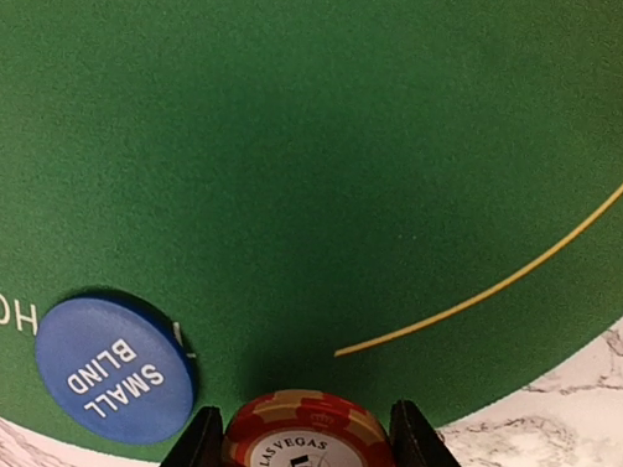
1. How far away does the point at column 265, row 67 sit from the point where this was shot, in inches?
about 3.4 inches
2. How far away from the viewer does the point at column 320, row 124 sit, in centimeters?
about 9.1 centimeters
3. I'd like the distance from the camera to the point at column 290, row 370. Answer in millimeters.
about 107 millimeters
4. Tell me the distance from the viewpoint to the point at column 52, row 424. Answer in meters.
about 0.114 meters
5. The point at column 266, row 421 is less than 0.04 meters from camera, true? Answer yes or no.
no
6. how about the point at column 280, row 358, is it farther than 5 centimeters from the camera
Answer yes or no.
yes
